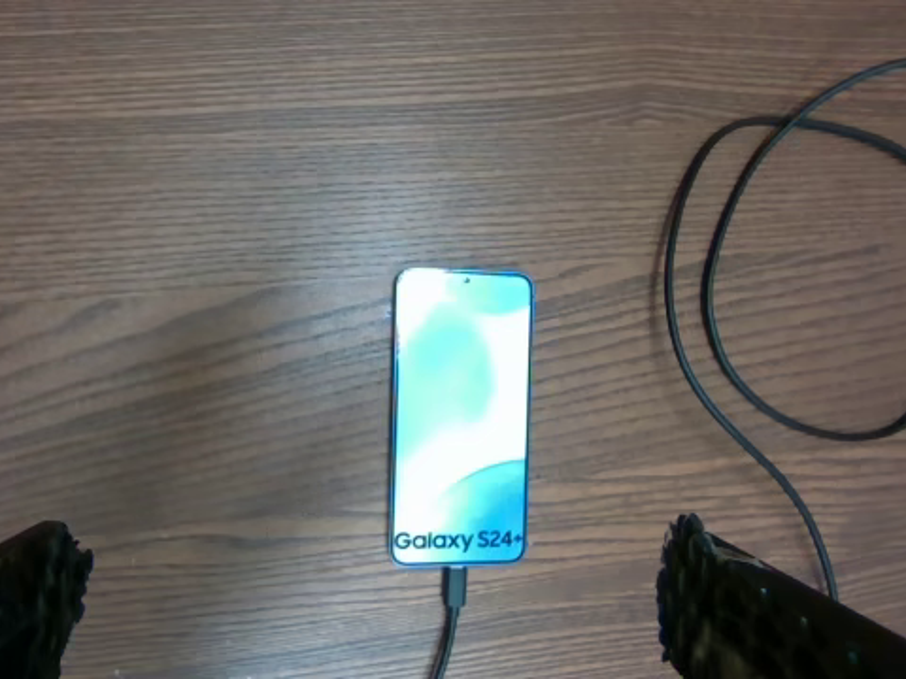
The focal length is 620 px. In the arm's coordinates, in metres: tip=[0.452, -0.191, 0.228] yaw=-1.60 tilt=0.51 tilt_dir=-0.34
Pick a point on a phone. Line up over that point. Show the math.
Phone: at (463, 310)
Going straight down, the gripper lands at: (301, 413)
Offset right in the image ~ 0.084 m
Offset up in the image ~ 0.056 m
Image right, in the arm's axes = (cos(yaw), sin(yaw)) = (cos(-1.60), sin(-1.60)) = (-0.029, -1.000)
Image up, in the arm's axes = (-sin(yaw), cos(yaw)) = (1.000, -0.029)
Move = offset right * image right + offset up * image up = 0.084 * (-0.029, -1.000) + 0.056 * (1.000, -0.029) = (0.054, -0.086) m
Goal = tip + move = (0.452, -0.191) + (0.054, -0.086) = (0.506, -0.277) m
Length of the move = sqrt(0.054**2 + (-0.086)**2) = 0.102 m
Lined up to begin with (within 0.02 m)? 0.102 >= 0.02, so no
